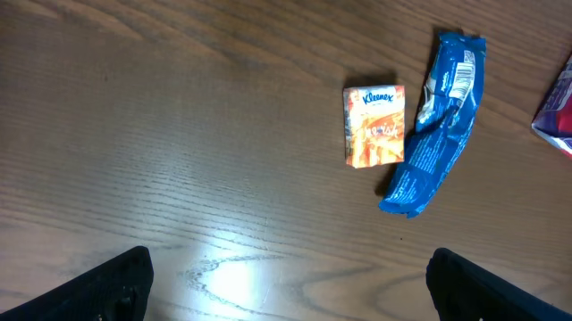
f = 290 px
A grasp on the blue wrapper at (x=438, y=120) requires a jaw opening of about 2.1 inches.
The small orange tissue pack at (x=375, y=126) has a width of 2.2 inches.
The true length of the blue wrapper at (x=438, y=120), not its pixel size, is 7.6 inches.
